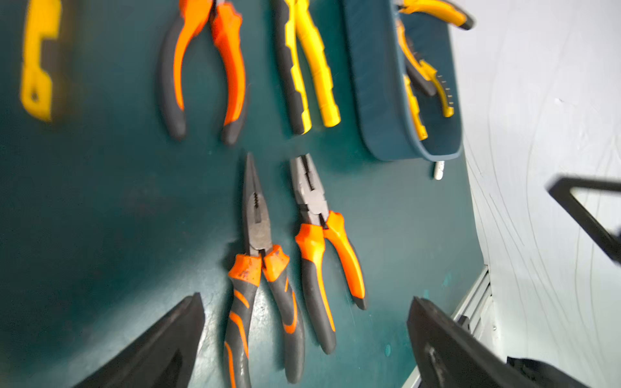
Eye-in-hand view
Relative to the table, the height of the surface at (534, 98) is 12.1 centimeters.
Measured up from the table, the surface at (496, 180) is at 4.0 centimeters.
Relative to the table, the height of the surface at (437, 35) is 5.3 centimeters.
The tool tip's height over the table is 7.8 centimeters.
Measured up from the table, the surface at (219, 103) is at 0.0 centimeters.
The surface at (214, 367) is 0.0 centimeters above the table.
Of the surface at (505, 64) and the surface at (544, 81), the surface at (544, 81) is higher.
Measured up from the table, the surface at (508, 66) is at 8.8 centimeters.
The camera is 15.6 centimeters above the table.
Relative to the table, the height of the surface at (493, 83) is 6.1 centimeters.
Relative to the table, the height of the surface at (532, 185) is 9.9 centimeters.
